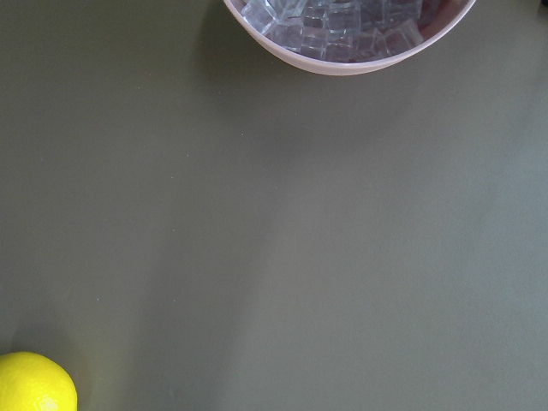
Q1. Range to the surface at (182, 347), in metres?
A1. Its depth is about 0.359 metres.

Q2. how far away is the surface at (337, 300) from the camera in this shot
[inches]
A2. I'd say 13.9 inches.

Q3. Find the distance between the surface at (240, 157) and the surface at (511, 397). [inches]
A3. Around 12.6 inches.

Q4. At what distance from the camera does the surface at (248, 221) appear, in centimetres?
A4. Looks like 35.8 centimetres.

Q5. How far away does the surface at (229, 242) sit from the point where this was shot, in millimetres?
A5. Its depth is about 359 millimetres.

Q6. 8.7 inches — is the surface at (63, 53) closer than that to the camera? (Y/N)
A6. N.

